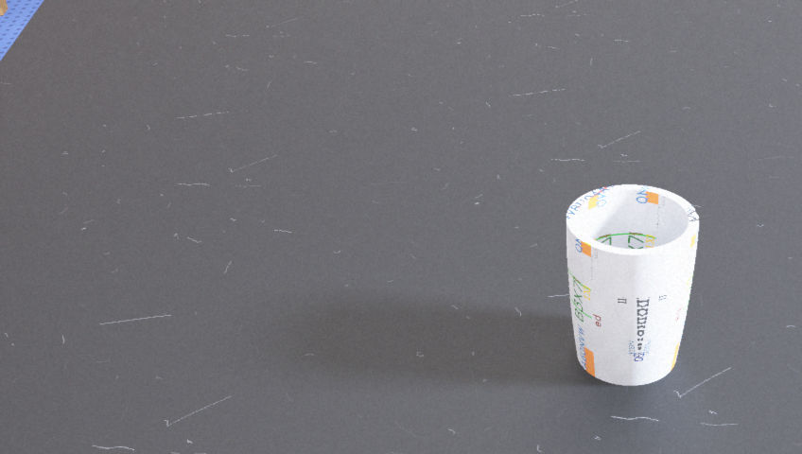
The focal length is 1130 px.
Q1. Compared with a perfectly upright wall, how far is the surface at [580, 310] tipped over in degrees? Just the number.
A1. 5

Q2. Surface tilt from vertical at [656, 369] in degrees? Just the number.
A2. 7

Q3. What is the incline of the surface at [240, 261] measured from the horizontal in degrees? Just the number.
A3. 0

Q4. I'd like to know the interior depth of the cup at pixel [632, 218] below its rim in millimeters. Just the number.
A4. 86

